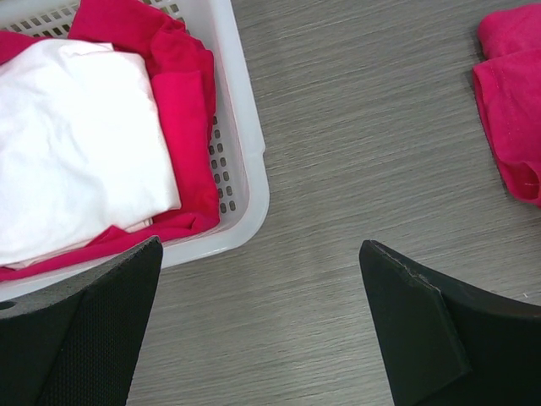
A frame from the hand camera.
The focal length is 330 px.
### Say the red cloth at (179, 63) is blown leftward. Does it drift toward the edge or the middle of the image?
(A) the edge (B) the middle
A

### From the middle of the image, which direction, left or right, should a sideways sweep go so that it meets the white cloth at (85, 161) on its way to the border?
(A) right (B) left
B

